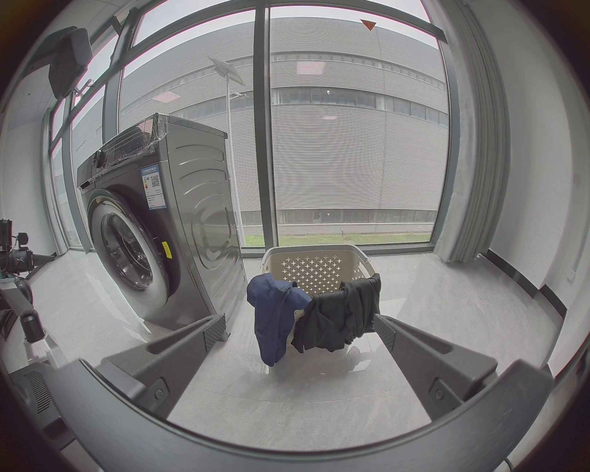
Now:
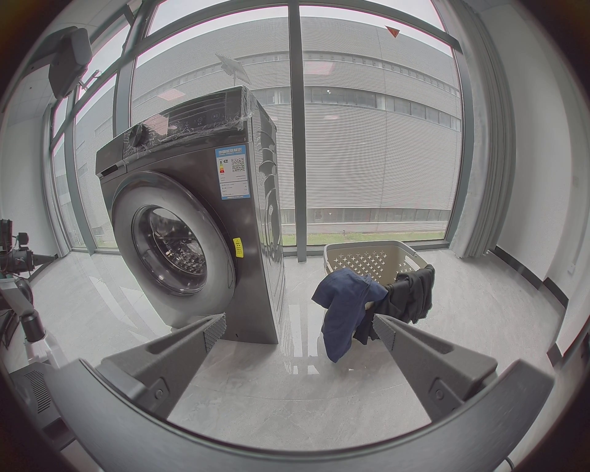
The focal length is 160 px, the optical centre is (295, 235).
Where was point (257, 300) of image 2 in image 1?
[193, 297]
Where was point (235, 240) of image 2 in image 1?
[163, 243]
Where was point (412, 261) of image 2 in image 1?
[364, 267]
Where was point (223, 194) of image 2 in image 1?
[149, 205]
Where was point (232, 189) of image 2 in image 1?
[154, 201]
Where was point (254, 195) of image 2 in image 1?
[172, 205]
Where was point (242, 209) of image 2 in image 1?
[164, 217]
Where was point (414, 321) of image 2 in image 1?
[357, 334]
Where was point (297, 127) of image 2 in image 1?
[259, 131]
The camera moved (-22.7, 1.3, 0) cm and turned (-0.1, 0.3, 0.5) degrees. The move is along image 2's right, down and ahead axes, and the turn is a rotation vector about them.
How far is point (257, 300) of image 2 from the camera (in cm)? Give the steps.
In image 1: (193, 297)
Lens distortion: too large to triangulate
Depth ≈ 45.9 cm
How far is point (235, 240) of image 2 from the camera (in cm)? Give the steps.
In image 1: (163, 243)
Lens distortion: too large to triangulate
Depth ≈ 37.1 cm
